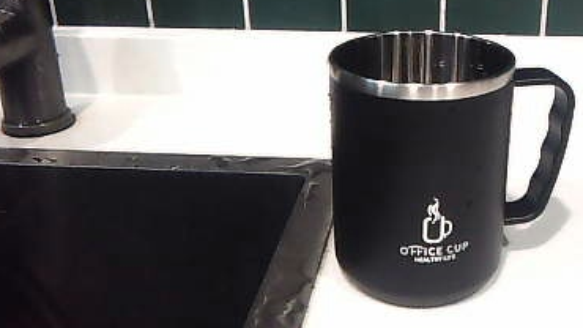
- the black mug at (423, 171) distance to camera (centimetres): 29.9
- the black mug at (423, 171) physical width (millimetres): 114
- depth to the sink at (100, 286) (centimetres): 48.8
